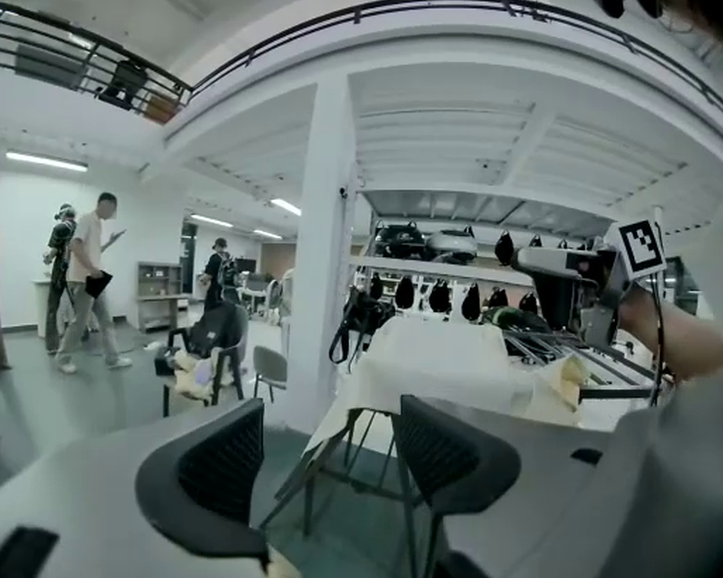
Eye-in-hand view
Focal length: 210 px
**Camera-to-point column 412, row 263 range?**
about 107 centimeters

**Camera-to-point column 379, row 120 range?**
about 178 centimeters

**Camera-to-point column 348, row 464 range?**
about 100 centimeters

